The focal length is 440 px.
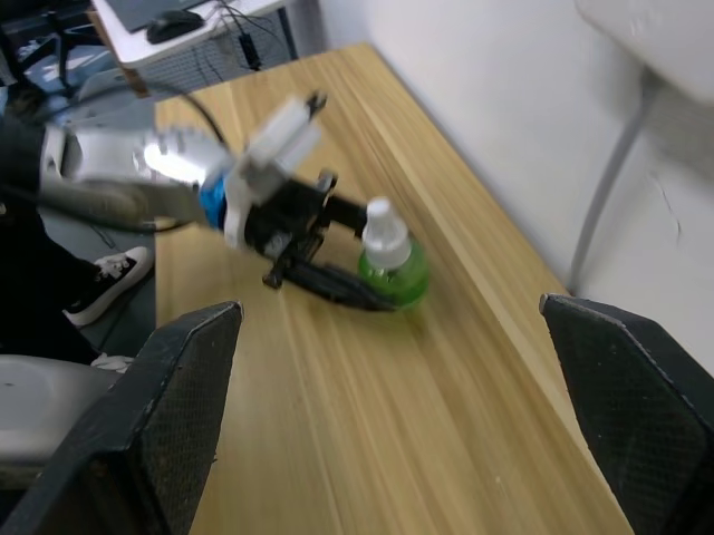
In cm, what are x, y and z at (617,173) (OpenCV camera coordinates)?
(14.3, -5.1, 23.7)

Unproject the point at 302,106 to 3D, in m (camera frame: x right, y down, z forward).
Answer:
(-0.032, -0.094, 0.255)

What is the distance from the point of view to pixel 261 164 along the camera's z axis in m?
0.251

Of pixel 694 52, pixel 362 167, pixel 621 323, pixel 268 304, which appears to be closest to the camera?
pixel 621 323

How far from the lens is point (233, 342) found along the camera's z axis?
0.101 meters

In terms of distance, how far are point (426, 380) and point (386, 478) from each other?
6.0 centimetres

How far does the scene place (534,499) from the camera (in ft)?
0.709

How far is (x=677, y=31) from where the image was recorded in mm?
141

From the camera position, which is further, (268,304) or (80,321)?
(80,321)

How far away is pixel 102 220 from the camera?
0.952 ft

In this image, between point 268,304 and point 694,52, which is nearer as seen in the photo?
point 694,52

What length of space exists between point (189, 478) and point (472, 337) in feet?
0.745

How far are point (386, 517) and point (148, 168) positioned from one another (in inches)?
9.81

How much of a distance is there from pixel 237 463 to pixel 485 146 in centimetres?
31.7

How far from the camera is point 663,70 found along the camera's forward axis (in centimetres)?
15.0

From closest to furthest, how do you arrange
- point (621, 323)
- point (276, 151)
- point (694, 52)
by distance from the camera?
point (621, 323) < point (694, 52) < point (276, 151)

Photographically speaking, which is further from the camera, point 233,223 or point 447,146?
point 447,146

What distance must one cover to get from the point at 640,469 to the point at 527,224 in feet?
1.034

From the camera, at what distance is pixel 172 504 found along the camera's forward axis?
0.211 ft

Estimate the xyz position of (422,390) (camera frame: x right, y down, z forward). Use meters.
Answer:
(0.039, 0.073, 0.257)

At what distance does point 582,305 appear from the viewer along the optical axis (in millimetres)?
91

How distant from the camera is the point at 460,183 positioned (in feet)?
1.194

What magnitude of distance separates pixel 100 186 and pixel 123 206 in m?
0.018
